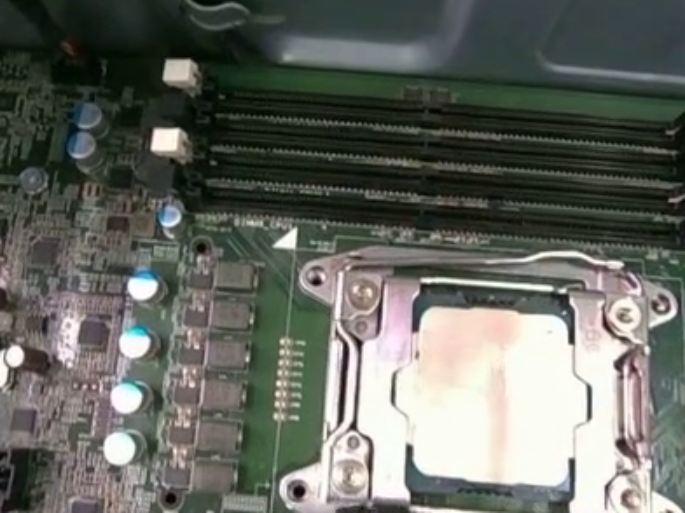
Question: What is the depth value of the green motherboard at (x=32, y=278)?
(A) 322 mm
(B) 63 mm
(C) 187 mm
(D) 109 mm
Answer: (C) 187 mm

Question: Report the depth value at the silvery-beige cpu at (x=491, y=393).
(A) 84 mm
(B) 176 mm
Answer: (B) 176 mm

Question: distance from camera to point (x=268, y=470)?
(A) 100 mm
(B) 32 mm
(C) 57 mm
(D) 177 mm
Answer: (D) 177 mm

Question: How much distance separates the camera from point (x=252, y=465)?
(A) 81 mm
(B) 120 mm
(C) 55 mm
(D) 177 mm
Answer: (D) 177 mm

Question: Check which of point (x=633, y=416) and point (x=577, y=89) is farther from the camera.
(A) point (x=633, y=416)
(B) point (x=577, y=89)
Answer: (B) point (x=577, y=89)

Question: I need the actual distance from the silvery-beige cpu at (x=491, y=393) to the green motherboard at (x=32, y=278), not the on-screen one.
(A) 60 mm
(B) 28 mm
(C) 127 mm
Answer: (C) 127 mm

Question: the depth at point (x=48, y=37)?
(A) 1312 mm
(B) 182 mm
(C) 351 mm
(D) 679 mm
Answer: (B) 182 mm

